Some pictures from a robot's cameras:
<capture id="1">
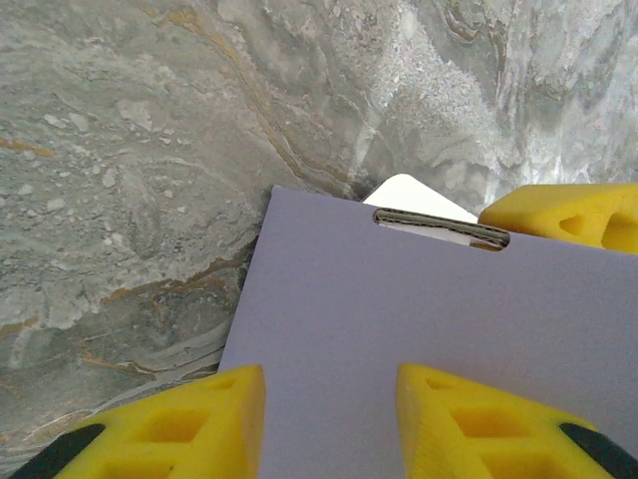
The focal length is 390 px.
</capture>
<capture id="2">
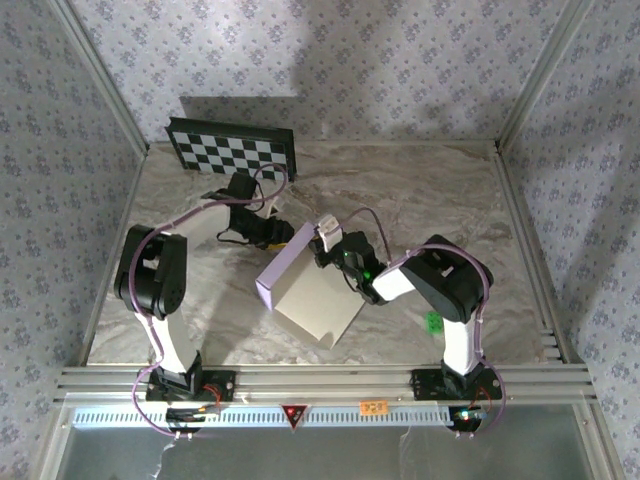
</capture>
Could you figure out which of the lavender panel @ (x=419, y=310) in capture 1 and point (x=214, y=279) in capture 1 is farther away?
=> Point (x=214, y=279) in capture 1.
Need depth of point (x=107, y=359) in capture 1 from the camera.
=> About 5.0 in.
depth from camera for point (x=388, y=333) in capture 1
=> About 4.1 in.
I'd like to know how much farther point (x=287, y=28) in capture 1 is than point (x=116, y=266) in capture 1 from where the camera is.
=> About 0.9 in.
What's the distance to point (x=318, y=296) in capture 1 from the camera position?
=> About 4.8 in.
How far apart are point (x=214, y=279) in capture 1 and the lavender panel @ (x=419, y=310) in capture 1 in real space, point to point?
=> About 3.1 in.
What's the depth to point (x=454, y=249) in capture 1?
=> About 3.9 in.
